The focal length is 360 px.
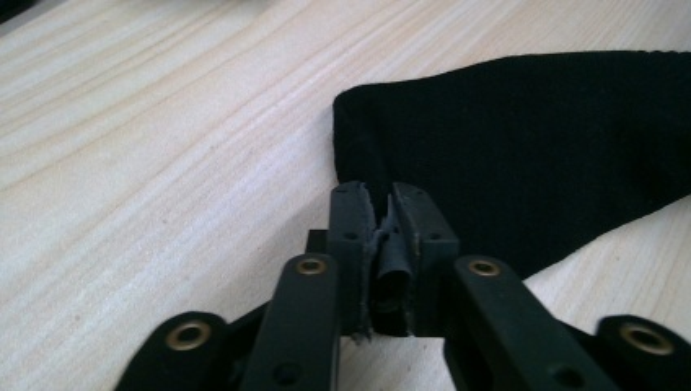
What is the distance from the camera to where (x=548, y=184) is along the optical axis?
4.66 inches

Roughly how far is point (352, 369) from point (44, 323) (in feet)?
0.272

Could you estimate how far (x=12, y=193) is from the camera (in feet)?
0.341

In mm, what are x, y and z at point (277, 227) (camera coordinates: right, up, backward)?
(-21, -10, -112)

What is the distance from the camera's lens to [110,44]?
12.9 cm

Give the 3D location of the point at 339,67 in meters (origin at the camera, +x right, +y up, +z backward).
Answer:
(-0.002, 0.051, -0.141)

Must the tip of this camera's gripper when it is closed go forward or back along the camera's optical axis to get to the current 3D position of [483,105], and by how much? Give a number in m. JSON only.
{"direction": "forward", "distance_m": 0.024}

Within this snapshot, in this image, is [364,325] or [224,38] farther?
[224,38]

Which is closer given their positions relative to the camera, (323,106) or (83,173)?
(83,173)

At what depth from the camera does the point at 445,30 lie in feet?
0.524

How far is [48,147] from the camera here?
11.1 centimetres

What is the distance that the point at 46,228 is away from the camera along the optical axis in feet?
0.334

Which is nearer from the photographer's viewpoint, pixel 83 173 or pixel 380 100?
pixel 83 173

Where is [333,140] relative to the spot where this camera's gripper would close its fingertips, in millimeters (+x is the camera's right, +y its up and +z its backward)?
(-14, 27, -12)

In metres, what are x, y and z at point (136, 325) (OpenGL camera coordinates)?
(-0.057, -0.035, -0.096)

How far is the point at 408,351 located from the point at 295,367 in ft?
0.209

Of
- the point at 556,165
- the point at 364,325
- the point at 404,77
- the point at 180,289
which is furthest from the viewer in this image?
the point at 404,77

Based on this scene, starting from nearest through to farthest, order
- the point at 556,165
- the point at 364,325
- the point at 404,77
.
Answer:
the point at 364,325 → the point at 556,165 → the point at 404,77

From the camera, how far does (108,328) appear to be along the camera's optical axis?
0.094 m

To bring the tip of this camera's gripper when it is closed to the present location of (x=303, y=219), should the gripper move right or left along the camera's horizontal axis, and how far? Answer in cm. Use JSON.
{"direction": "left", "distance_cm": 2.3}

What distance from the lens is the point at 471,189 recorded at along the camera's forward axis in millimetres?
112

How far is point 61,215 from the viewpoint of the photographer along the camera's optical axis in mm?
104

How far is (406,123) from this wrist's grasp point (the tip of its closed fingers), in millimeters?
37

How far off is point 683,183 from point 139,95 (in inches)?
8.05

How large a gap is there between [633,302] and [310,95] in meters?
0.135

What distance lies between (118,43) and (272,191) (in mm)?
83

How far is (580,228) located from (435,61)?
0.285 ft
